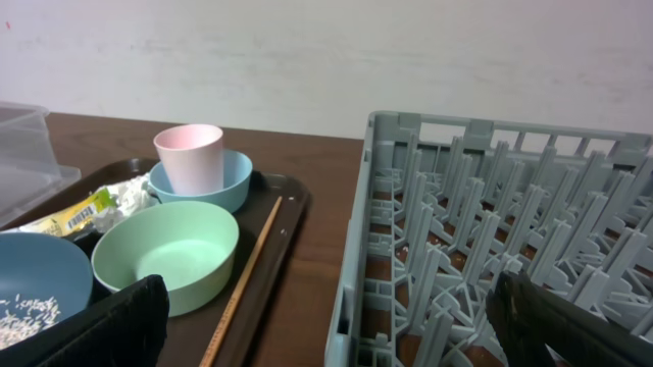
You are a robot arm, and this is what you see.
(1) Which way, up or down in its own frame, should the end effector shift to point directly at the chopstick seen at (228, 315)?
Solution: In gripper coordinates, the vertical direction toward the chopstick seen at (228, 315) is down.
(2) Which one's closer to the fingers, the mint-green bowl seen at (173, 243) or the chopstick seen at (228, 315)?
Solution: That's the chopstick.
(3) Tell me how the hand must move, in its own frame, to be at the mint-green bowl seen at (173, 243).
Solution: The gripper should go 15.5 cm to the left, 12.7 cm down and 21.0 cm forward.
